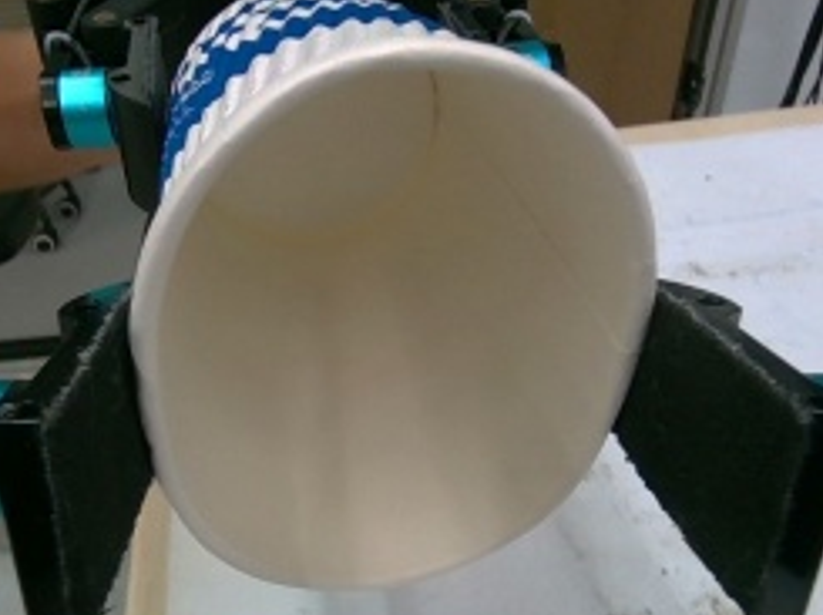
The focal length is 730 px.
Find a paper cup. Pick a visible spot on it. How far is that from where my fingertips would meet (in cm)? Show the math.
Where the fingertips would meet: pixel (390, 411), depth ~ 11.2 cm
Paper cup: pixel (394, 277), depth ~ 15.6 cm
Ahead = object depth - fingertip depth = 15.6 - 11.2 = 4.4 cm
Right of the fingertips ~ 0.4 cm
Down from the fingertips ~ -2.6 cm
Total distance = sqrt(ahead**2 + right**2 + down**2) = sqrt(4.4**2 + 0.4**2 + (-2.6)**2) = 5.1 cm
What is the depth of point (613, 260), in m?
0.100
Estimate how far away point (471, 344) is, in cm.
13.5
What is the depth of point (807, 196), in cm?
45.8
